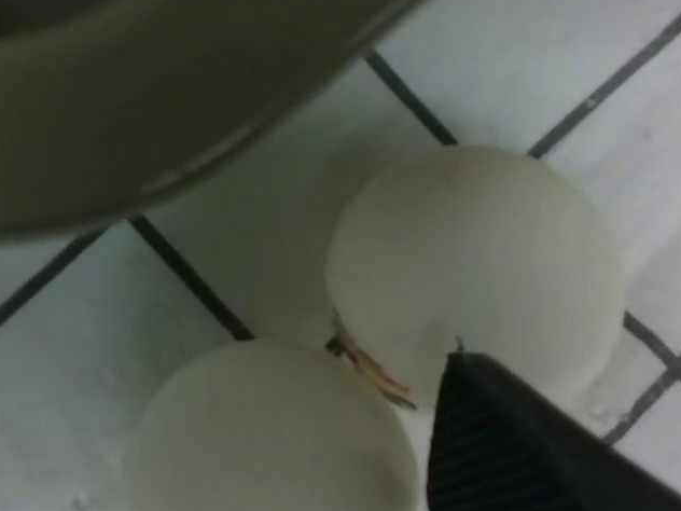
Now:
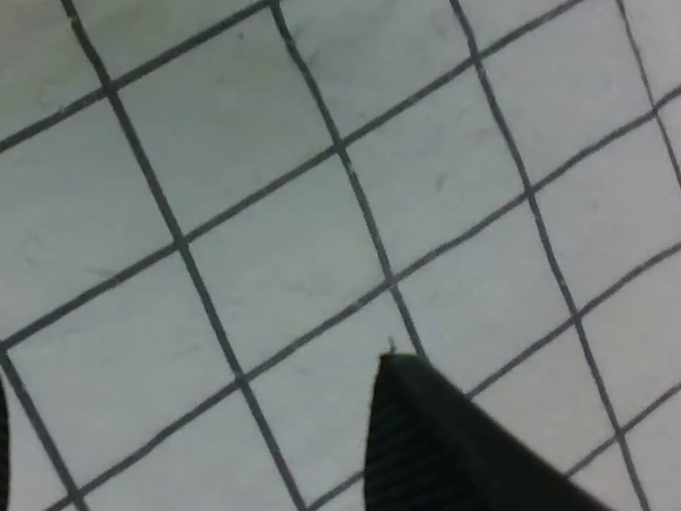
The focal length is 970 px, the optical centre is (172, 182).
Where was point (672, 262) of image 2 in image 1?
out of view
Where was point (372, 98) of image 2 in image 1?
out of view
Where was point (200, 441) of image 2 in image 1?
out of view
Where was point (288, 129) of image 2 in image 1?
out of view
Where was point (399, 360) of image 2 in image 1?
on the gripper
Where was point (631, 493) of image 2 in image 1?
out of view
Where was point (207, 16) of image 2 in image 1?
out of view
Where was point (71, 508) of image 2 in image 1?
out of view
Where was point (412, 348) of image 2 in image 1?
on the gripper
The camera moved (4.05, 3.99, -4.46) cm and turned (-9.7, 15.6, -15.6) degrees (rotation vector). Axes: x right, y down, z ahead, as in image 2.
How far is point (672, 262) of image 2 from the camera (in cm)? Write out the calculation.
In image 1: out of view, so can't triangulate
Depth by eye ~ 28.5 cm
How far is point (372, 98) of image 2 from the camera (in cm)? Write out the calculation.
In image 1: out of view, so can't triangulate
Depth by eye ~ 24.6 cm
